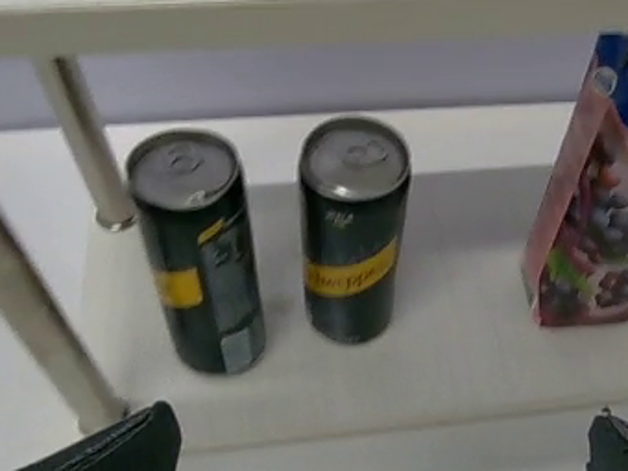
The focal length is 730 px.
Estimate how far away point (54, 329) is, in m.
0.336
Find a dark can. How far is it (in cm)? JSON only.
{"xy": [183, 172], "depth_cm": 33.9}
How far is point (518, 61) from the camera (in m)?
0.653
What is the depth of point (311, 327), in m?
0.471
